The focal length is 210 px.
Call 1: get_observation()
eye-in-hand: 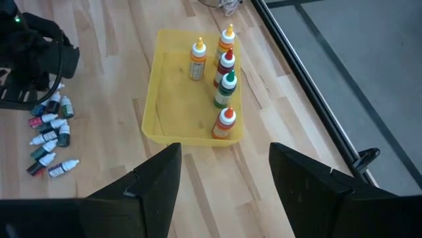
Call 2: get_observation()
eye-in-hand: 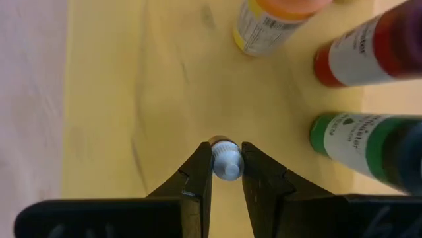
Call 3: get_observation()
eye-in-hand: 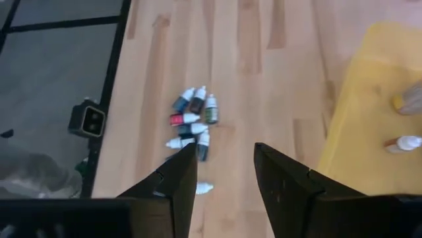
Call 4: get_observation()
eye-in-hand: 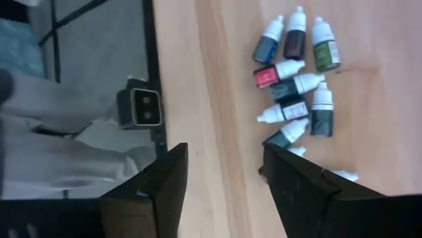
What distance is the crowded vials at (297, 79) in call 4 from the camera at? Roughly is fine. Depth: 20 centimetres.
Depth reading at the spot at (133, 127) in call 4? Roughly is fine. The depth is 24 centimetres.
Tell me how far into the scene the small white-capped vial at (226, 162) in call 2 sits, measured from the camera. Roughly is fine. Close to 9 centimetres.
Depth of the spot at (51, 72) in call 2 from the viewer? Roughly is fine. Close to 16 centimetres.
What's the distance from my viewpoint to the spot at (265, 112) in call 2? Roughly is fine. Depth: 16 centimetres.
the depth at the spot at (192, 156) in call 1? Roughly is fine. Maybe 44 centimetres.
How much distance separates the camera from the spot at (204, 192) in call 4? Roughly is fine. I'd estimate 25 centimetres.
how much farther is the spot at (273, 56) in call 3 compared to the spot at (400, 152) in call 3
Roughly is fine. 9 centimetres behind.
